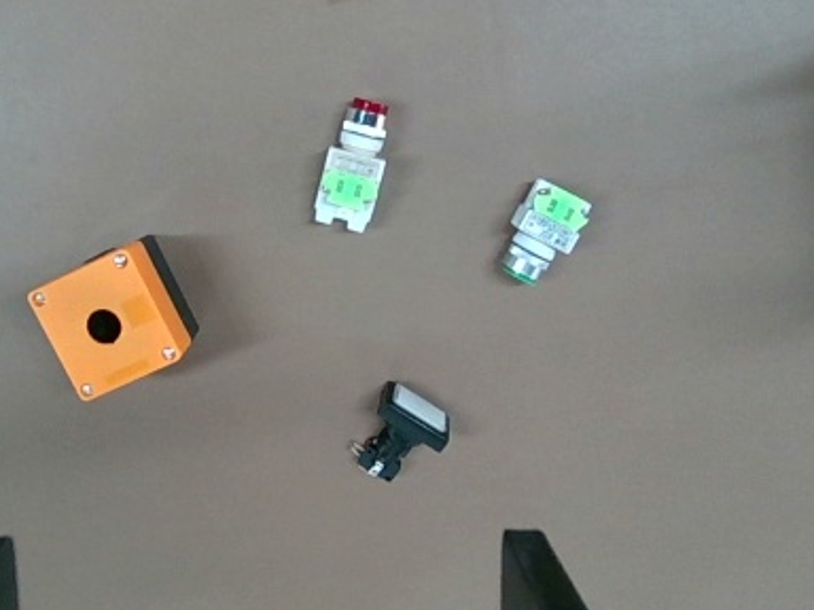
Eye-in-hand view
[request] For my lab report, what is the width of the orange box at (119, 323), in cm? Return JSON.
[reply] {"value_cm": 8.6}
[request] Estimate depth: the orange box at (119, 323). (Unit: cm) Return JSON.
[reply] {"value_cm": 52.2}
